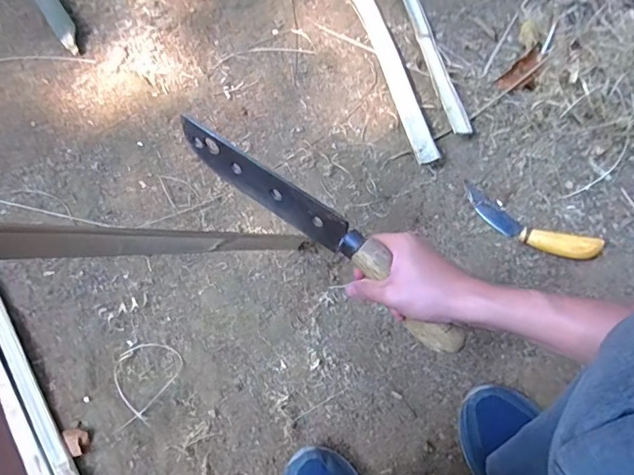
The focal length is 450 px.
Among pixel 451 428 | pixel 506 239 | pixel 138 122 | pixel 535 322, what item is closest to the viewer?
pixel 535 322

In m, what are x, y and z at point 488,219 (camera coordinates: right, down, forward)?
(0.268, -0.028, 0.700)

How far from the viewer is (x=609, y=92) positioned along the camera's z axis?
671 mm

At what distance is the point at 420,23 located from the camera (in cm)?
83.5

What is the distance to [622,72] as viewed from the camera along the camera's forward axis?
692mm

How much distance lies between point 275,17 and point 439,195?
485mm

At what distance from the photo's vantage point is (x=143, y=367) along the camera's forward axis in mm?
642

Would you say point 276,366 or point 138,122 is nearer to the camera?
point 276,366

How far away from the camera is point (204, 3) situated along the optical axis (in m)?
0.909

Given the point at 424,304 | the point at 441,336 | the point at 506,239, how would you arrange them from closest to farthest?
the point at 424,304 → the point at 441,336 → the point at 506,239

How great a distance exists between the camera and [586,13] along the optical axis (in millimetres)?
796

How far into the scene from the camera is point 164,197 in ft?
2.433

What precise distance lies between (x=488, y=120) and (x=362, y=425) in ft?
1.710

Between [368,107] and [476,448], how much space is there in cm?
54.9

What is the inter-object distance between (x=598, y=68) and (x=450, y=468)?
2.055ft

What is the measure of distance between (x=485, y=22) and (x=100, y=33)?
727 mm

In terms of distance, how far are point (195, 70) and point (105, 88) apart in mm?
159

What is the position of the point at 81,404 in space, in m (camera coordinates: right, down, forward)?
(-0.318, 0.227, 0.622)

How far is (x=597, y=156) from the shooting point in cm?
71.5

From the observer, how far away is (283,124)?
775 millimetres

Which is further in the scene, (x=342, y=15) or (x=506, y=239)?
(x=342, y=15)

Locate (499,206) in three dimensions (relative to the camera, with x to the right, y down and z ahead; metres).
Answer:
(0.291, -0.049, 0.712)

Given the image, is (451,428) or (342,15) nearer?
(451,428)
